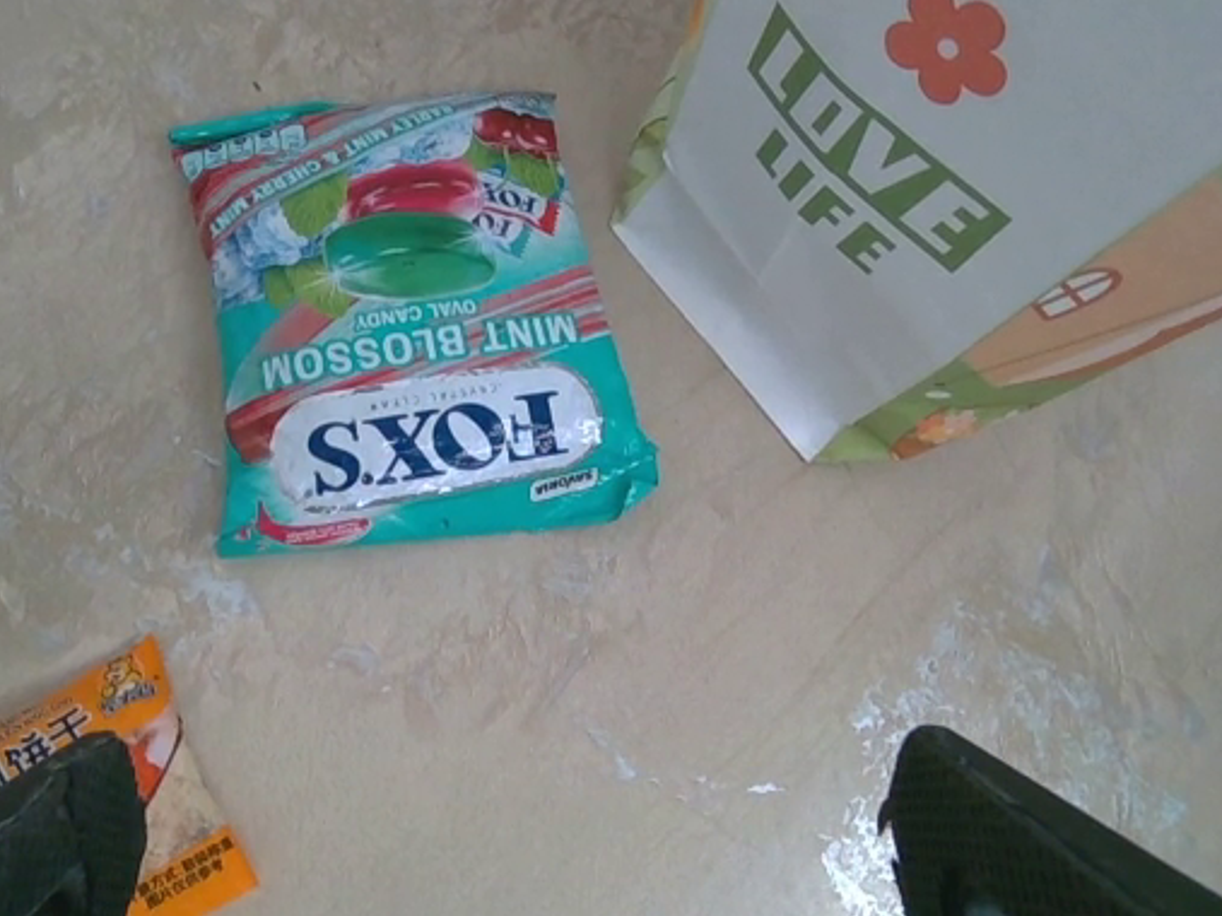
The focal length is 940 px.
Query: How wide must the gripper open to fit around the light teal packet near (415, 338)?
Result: Maybe 4.6 inches.
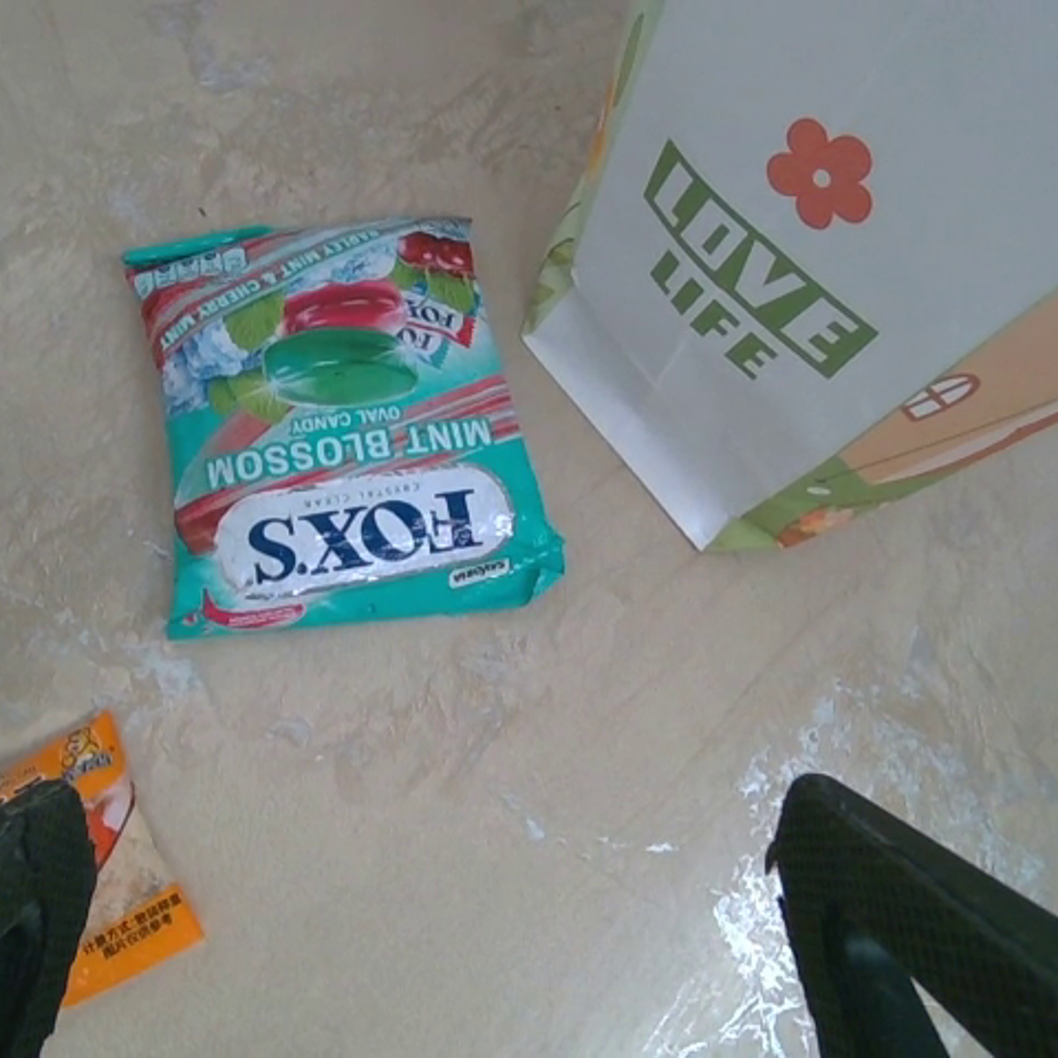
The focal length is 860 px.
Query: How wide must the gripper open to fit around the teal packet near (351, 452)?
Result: Maybe 4.7 inches.
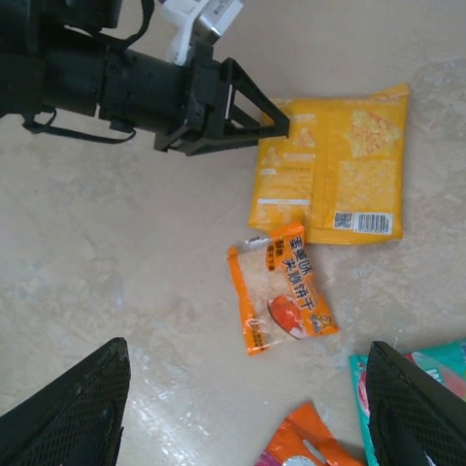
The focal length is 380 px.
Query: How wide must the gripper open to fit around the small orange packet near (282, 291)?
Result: Maybe 2.7 inches.
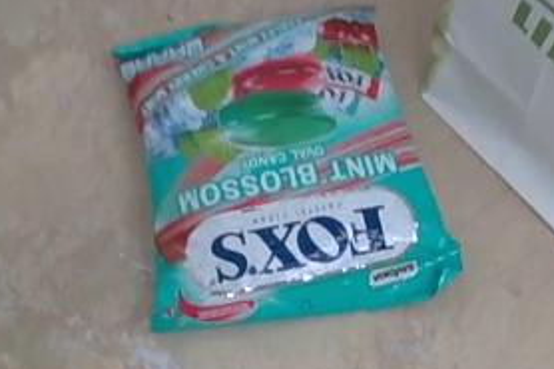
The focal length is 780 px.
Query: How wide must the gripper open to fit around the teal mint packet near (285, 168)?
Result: Maybe 4.7 inches.
